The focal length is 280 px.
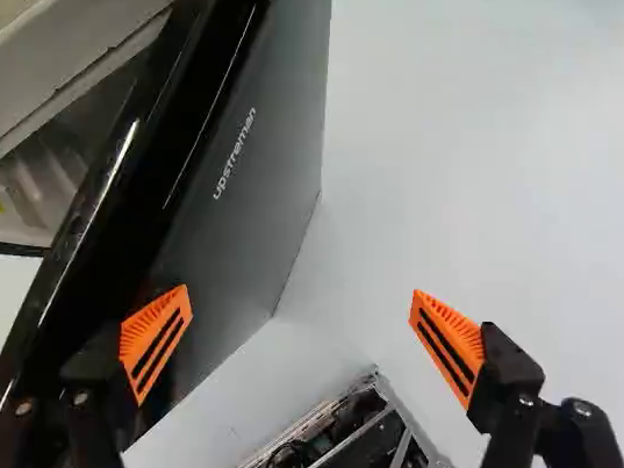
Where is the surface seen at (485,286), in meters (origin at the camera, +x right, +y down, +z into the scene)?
(0.554, 0.168, 0.907)

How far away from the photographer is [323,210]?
0.955 meters

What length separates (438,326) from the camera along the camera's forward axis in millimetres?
151

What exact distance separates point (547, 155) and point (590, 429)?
3.932 feet

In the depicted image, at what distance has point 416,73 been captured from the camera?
41.13 inches

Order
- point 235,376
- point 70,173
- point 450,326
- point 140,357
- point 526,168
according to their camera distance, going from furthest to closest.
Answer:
point 526,168 → point 235,376 → point 70,173 → point 450,326 → point 140,357

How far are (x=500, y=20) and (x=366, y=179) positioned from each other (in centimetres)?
83.4

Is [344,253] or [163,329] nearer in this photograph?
[163,329]

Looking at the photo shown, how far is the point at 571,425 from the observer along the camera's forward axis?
0.098 m

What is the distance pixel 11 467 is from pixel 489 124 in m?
1.263

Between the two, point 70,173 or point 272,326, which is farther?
point 272,326

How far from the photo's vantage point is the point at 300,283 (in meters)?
0.904

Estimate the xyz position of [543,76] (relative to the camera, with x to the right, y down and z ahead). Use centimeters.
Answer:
(84.9, -58.1, 103.7)

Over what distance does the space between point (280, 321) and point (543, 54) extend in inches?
53.81

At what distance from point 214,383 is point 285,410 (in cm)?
23.1

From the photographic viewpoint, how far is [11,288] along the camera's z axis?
897mm

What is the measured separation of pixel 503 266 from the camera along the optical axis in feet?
3.014

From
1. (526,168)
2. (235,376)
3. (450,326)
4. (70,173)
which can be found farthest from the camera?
(526,168)

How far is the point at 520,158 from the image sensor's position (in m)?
0.984

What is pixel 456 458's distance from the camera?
79.7 centimetres

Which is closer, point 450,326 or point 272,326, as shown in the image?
point 450,326

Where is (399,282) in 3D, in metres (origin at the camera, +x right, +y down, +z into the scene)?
(0.281, 0.158, 0.908)

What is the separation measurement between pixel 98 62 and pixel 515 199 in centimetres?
113.7
